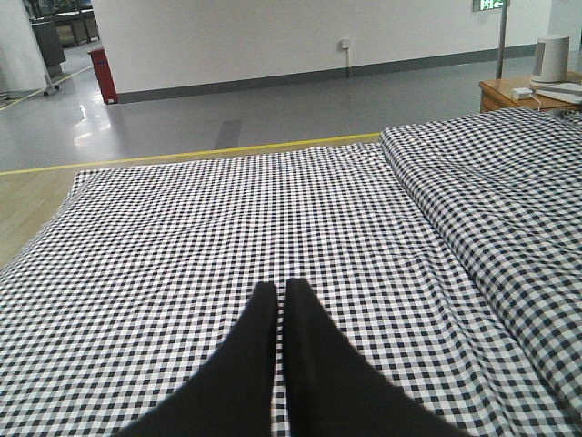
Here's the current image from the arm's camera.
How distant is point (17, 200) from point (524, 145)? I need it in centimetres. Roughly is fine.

277 centimetres.

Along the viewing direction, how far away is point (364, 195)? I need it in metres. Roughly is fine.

1.13 metres.

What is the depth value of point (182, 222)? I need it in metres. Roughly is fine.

1.10 metres.

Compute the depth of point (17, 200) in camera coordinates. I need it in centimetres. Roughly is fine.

277 centimetres.

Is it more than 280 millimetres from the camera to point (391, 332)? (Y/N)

Y.

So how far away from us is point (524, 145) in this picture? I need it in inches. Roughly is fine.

44 inches.

